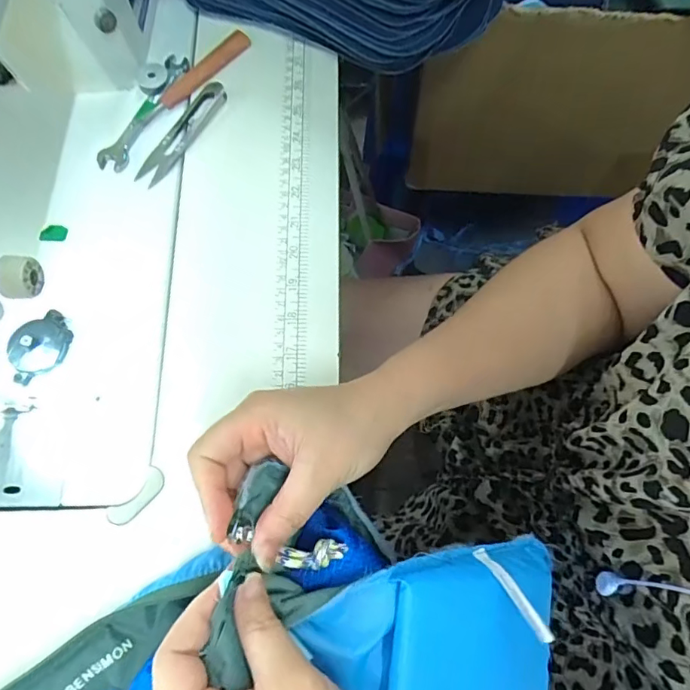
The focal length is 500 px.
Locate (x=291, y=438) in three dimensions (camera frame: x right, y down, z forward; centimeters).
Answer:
(-2.7, 4.7, 25.1)

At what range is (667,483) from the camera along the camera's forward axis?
10.03 inches

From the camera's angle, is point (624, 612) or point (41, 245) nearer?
point (624, 612)

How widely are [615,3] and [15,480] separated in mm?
961

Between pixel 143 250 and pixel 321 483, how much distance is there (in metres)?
0.226

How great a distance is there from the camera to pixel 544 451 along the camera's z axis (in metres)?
0.379

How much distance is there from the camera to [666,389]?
0.248 m

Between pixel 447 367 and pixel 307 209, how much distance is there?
17.0cm

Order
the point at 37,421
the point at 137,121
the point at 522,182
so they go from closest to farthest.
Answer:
the point at 37,421, the point at 137,121, the point at 522,182

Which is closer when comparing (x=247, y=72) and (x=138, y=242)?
(x=138, y=242)

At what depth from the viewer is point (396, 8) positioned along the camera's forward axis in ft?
1.273

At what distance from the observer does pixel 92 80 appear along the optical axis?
0.412 metres

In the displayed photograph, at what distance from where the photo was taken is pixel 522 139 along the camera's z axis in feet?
1.786

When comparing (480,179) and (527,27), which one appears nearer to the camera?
(527,27)

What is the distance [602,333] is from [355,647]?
0.251 meters

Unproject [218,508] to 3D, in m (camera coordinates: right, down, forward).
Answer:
(-0.061, 0.079, 0.239)

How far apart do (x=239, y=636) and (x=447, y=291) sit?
38.4 centimetres

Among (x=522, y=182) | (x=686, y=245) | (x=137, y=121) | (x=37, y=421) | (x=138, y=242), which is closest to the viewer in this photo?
(x=686, y=245)

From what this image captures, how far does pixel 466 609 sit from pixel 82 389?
0.277 metres

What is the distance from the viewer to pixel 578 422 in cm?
35.4

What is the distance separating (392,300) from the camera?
0.527 metres

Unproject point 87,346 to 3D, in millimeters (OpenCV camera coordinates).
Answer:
(-178, 1, 345)

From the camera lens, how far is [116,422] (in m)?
0.328
